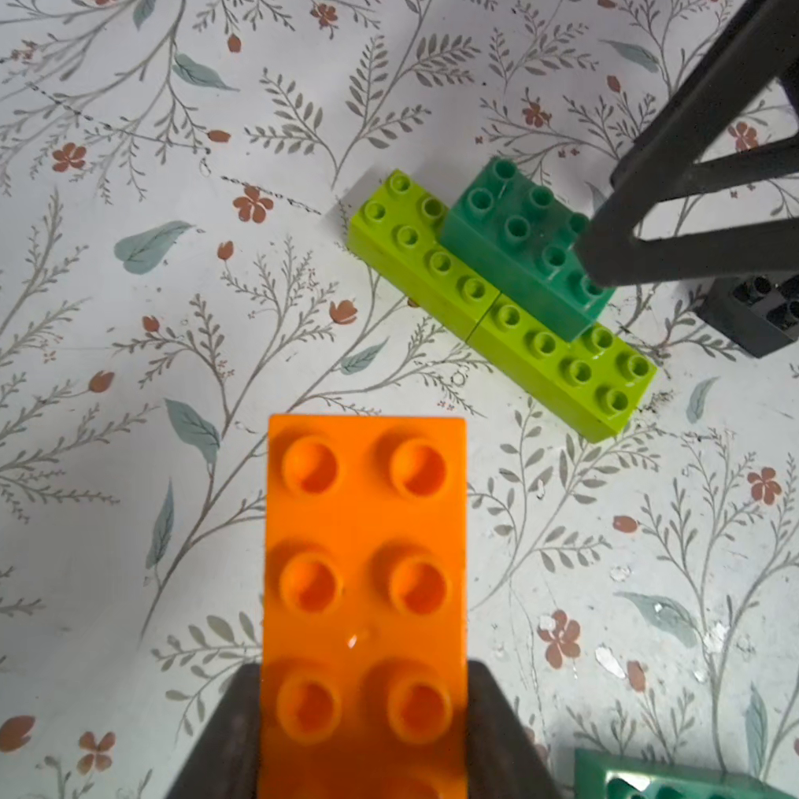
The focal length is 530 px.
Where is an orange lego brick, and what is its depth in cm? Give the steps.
Location: (362, 671)
Endpoints: (263, 639), (465, 642)
Apparent size = sqrt((465 - 263)^2 + (642 - 639)^2) = 202 px
True size: about 3.0 cm
Distance from the camera = focal length * true size / apparent size = 530 * 3.0 / 202 = 7.9 cm
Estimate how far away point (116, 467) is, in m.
0.19
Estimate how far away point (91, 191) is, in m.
0.22
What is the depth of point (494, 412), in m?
0.21
